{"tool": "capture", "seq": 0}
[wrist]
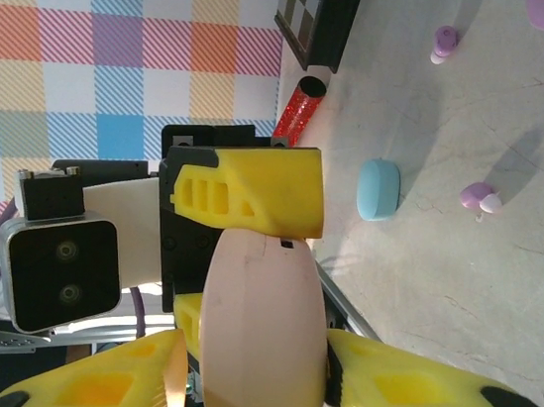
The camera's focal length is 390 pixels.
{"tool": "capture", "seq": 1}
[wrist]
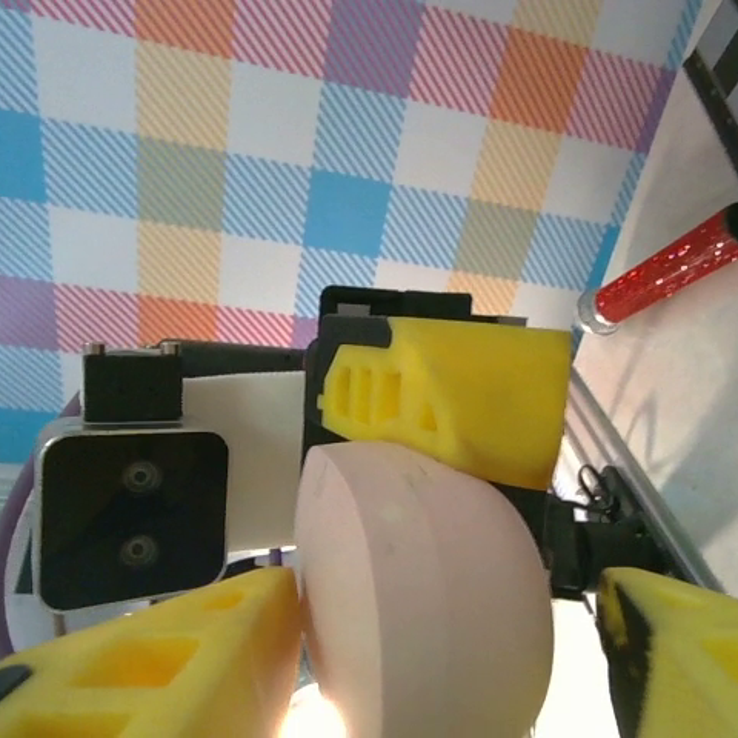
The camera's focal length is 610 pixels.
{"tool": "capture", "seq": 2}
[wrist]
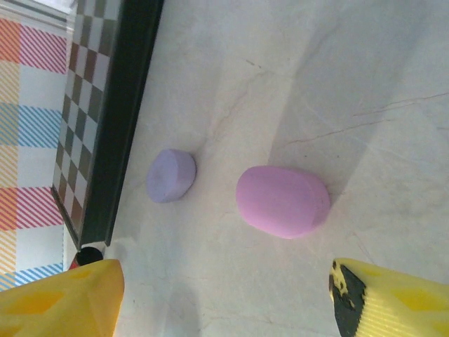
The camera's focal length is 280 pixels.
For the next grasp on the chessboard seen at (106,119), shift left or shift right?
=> left
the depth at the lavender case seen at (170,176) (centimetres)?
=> 24.6
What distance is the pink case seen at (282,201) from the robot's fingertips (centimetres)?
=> 7.8
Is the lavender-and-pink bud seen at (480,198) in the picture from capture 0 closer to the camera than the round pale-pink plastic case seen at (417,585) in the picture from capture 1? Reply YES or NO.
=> NO
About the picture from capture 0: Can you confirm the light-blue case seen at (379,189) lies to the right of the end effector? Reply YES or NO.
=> YES
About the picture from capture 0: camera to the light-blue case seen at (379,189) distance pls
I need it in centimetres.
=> 35.7
